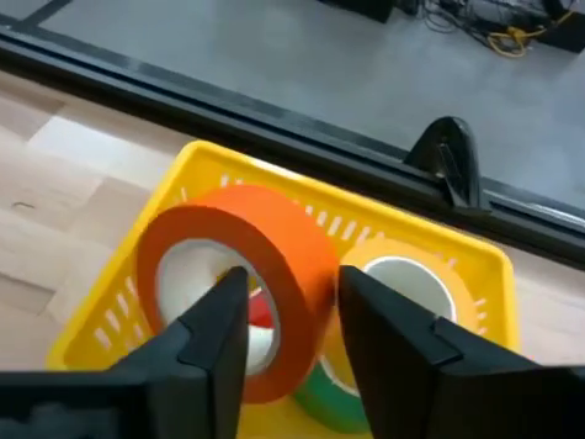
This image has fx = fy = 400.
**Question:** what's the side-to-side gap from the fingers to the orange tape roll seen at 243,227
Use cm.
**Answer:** 1.6 cm to the left

